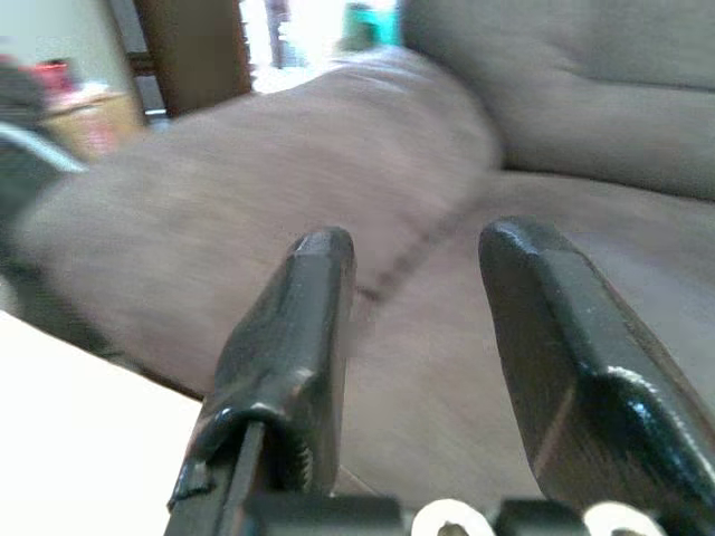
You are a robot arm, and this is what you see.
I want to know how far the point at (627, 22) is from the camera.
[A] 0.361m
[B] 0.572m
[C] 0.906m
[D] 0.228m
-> B
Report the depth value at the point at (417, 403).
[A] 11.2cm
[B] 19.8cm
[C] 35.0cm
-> C
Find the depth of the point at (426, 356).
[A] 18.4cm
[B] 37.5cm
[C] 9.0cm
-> B
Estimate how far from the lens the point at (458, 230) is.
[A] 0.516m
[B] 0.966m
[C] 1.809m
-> A
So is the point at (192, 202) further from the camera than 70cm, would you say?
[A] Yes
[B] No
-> B
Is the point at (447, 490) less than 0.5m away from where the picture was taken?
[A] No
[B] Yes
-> B
